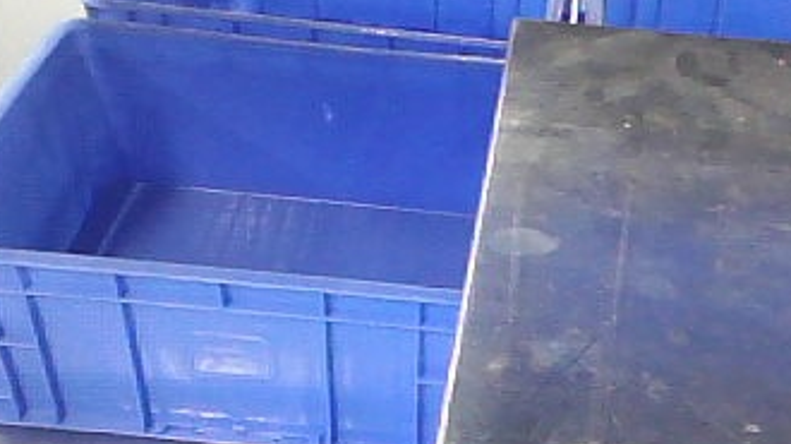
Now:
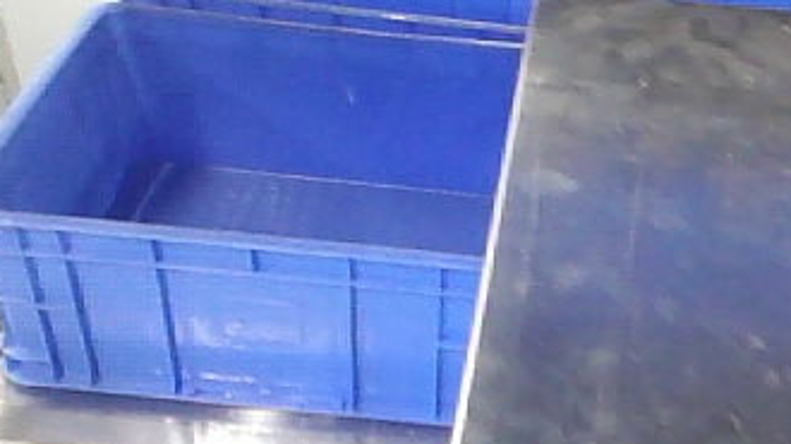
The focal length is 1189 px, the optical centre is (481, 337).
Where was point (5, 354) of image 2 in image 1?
out of view
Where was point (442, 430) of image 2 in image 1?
out of view
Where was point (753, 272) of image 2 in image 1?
[749, 343]
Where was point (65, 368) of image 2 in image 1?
[29, 405]
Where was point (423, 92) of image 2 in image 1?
[402, 110]
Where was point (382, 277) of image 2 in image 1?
[358, 311]
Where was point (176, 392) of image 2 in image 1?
[145, 429]
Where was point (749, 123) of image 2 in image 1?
[741, 170]
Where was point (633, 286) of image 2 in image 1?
[618, 361]
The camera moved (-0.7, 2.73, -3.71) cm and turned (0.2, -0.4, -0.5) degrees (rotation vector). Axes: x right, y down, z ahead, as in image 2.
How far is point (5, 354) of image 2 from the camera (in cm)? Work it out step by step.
Same point in image 1: out of view, so can't triangulate
Depth ≈ 93.3 cm
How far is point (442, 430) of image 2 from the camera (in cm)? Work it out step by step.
Same point in image 1: out of view, so can't triangulate
Depth ≈ 92.7 cm
